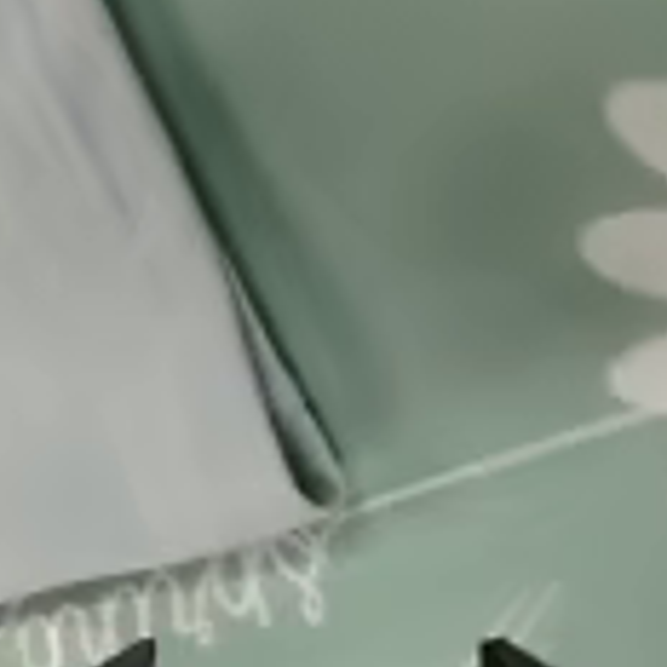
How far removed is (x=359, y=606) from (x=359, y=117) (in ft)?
0.315

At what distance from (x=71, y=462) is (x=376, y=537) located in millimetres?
72

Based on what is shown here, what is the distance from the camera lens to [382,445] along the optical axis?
9.31 inches

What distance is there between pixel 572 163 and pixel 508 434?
49 mm

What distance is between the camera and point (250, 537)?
10.20 inches

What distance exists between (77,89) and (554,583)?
0.122m

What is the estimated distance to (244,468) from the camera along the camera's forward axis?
0.253 metres

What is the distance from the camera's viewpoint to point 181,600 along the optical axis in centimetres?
27.7

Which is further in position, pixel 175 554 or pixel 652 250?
pixel 175 554

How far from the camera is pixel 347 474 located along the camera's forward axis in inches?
9.54

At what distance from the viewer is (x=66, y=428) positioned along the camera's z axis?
27.4cm

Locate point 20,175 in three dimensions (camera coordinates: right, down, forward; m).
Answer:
(-0.060, -0.030, 0.253)

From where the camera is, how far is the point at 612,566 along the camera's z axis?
0.221 metres

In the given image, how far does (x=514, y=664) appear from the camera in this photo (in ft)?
0.594

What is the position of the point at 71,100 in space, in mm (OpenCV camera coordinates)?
(-47, -42, 240)

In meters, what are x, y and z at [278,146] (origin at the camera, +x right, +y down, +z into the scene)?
(-0.009, -0.031, 0.223)

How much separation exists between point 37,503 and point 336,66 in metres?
0.128

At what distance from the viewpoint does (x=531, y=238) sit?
0.207 meters

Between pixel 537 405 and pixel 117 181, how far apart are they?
0.086m
